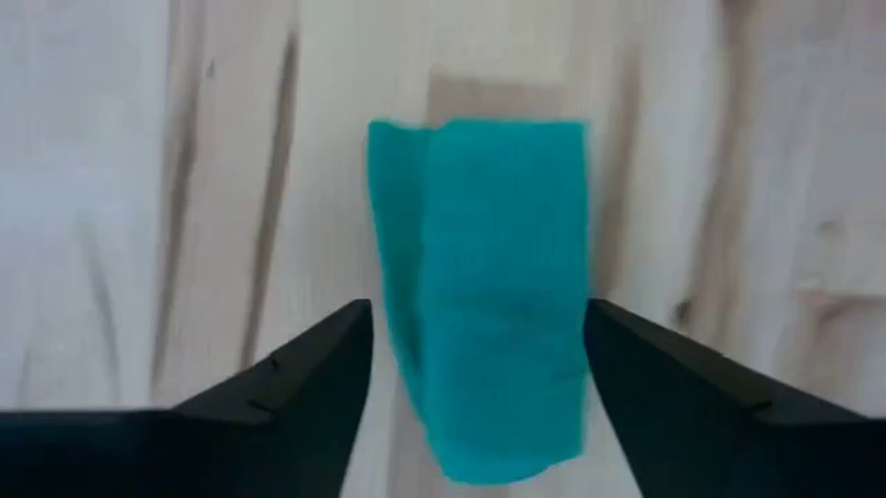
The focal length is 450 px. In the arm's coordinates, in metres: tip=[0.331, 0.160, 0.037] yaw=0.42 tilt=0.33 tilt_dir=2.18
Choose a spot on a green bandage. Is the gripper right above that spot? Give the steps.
Green bandage: pixel (483, 237)
Where the gripper would land: (484, 323)
Error right in the picture ≈ 0.000 m
Error up in the picture ≈ 0.021 m
Picture right, in the arm's axes = (cos(yaw), sin(yaw)) = (cos(0.42), sin(0.42)) = (0.913, 0.408)
Picture up, in the arm's axes = (-sin(yaw), cos(yaw)) = (-0.408, 0.913)
Move = error right · picture right + error up · picture up = 0.000 · (0.913, 0.408) + 0.021 · (-0.408, 0.913) = (-0.009, 0.019) m
Target = tip + move = (0.331, 0.160) + (-0.009, 0.019) = (0.322, 0.179) m
Length of the move = √((-0.009)² + 0.019²) = 0.021 m
Lined up (within 0.02 m)? 0.021 ≥ 0.02, so no
